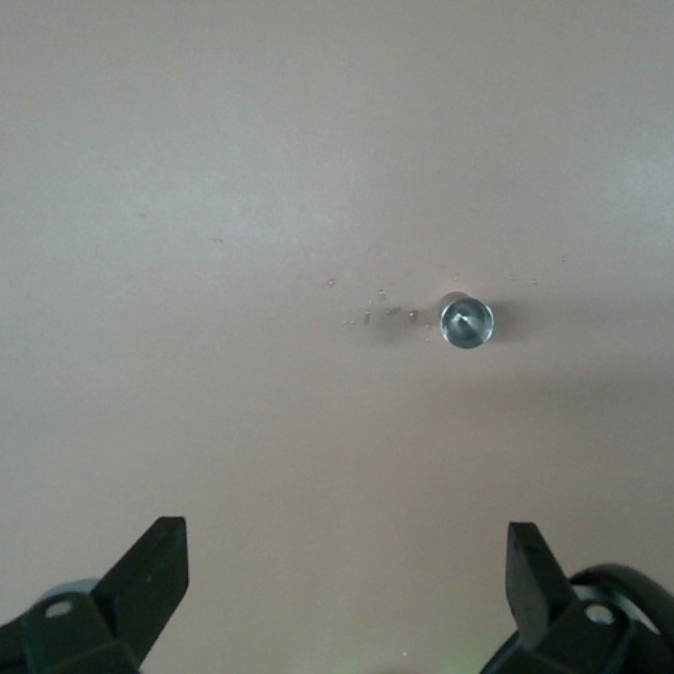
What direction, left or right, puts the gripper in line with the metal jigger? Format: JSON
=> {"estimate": "right"}
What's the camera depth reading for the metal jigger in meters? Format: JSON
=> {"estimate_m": 0.506}
